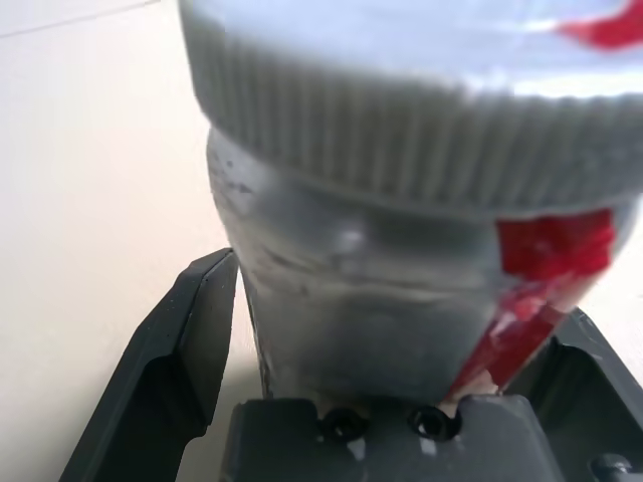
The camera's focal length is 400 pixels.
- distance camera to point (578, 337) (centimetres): 7.6
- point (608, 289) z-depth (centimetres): 17.7
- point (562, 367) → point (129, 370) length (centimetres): 8.3
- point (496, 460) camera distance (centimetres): 5.4
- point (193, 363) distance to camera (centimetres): 8.5
